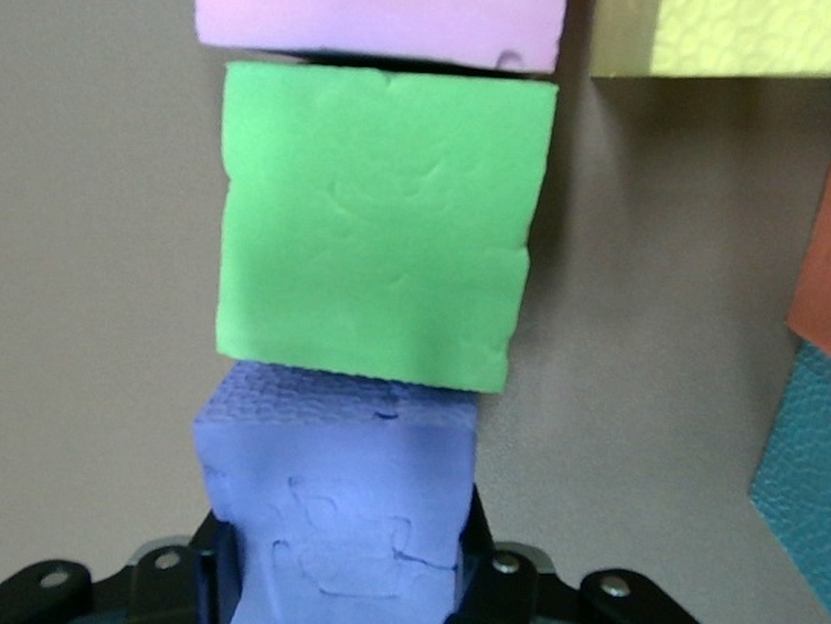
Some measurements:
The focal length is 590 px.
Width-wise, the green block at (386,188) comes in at 5.7 cm.
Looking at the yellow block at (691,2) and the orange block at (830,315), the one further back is the orange block.
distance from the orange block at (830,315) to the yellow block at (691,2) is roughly 9.8 cm
